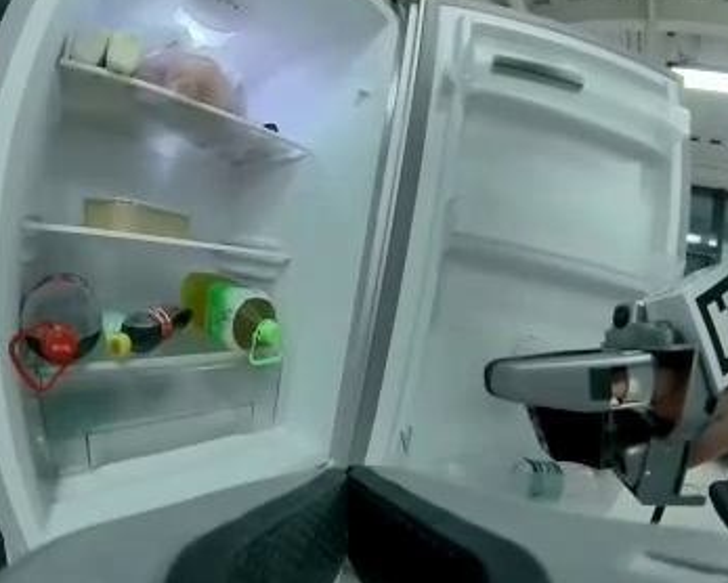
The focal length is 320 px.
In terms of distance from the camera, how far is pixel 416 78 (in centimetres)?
42.2

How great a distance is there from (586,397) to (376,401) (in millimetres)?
316

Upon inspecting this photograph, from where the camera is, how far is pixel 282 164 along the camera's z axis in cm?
59.3

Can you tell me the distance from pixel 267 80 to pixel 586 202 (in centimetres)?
68.0

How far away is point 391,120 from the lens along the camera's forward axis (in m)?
0.451

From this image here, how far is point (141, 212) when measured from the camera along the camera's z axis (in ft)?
1.206

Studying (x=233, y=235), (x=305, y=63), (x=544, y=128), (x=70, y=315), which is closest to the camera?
(x=70, y=315)

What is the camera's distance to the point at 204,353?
0.460 meters

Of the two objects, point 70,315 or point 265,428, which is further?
point 265,428

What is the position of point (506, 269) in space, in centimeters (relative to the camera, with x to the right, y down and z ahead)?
(19.8, -3.3, 42.2)

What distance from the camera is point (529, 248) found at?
16.29 inches

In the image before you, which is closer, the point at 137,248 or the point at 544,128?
the point at 544,128

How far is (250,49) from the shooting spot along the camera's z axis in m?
0.538

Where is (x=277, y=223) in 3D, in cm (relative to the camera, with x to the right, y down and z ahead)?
(-16.5, -13.3, 59.5)

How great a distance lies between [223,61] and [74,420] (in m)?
0.529

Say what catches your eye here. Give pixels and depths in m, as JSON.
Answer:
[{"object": "pale box", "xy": [135, 217], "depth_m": 0.360}]

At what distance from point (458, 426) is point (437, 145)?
0.402 metres

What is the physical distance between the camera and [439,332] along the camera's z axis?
17.25 inches
